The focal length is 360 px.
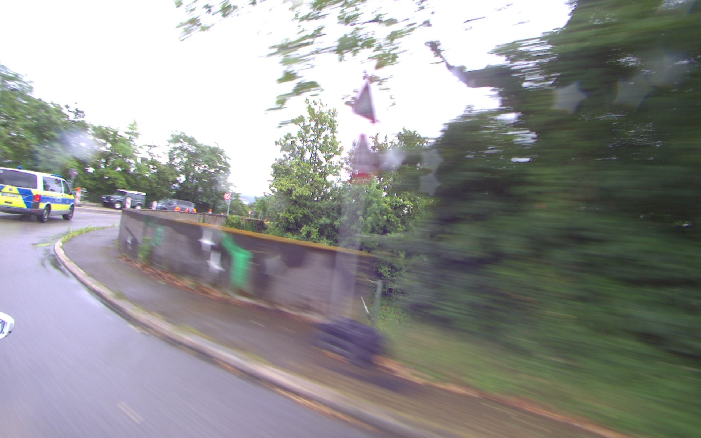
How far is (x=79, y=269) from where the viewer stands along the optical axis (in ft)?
23.0

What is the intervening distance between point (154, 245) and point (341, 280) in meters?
4.57

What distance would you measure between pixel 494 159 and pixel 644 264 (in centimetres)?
206

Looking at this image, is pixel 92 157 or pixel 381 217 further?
pixel 92 157

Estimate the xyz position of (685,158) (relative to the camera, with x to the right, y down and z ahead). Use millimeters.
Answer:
(3325, -676, 3590)

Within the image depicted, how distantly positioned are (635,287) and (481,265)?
5.65 ft

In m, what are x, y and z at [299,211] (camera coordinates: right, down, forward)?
(-4.34, -1.38, 29.60)

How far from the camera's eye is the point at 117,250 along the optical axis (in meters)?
9.73

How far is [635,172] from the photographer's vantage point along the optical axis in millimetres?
4009

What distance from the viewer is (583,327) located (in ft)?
12.8

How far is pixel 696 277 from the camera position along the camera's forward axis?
3.81m

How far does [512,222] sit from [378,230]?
84.9ft

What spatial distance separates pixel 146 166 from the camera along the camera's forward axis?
41083mm

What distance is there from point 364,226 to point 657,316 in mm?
24876

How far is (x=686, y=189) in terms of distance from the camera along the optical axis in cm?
376

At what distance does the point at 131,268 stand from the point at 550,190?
7953mm

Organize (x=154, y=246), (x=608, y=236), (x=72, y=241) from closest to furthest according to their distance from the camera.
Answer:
1. (x=608, y=236)
2. (x=154, y=246)
3. (x=72, y=241)

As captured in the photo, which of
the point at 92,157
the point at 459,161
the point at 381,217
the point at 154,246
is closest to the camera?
the point at 459,161

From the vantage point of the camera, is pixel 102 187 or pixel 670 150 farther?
pixel 102 187

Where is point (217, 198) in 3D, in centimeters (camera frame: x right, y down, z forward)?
(-1874, -404, 5014)

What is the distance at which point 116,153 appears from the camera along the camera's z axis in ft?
130

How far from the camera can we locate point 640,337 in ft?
13.1

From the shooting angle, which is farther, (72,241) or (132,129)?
(132,129)
